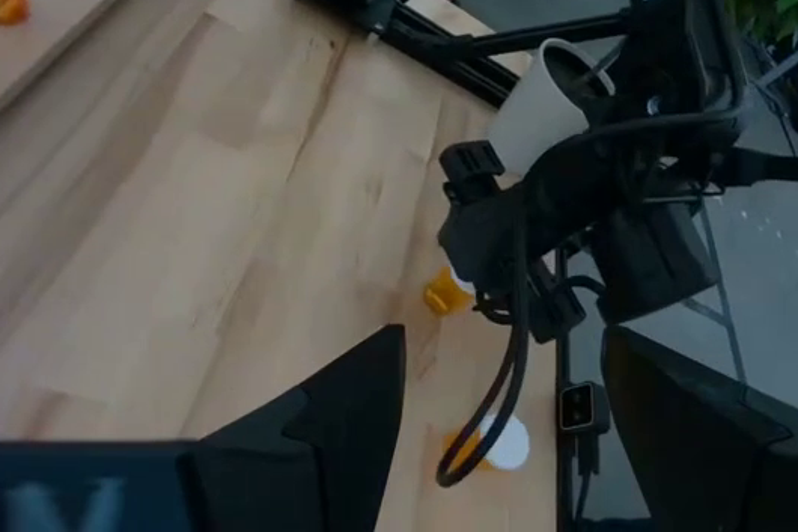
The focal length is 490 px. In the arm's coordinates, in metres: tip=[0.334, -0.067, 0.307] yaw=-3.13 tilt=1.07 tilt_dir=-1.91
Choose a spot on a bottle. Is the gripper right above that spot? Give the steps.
Bottle: at (446, 293)
Where the gripper would land: (235, 526)
Offset right in the picture ≈ 0.138 m
Offset up in the picture ≈ 0.212 m
Picture right, in the arm's axes = (cos(yaw), sin(yaw)) = (cos(-3.13), sin(-3.13)) = (-1.000, -0.012)
Picture up, in the arm's axes = (-sin(yaw), cos(yaw)) = (0.012, -1.000)
Move = offset right × picture right + offset up × picture up = 0.138 × (-1.000, -0.012) + 0.212 × (0.012, -1.000) = (-0.135, -0.214) m
Target = tip + move = (0.334, -0.067) + (-0.135, -0.214) = (0.199, -0.281) m
Distance to move = √((-0.135)² + (-0.214)²) = 0.253 m
Lined up (within 0.02 m)? 0.253 ≥ 0.02, so no
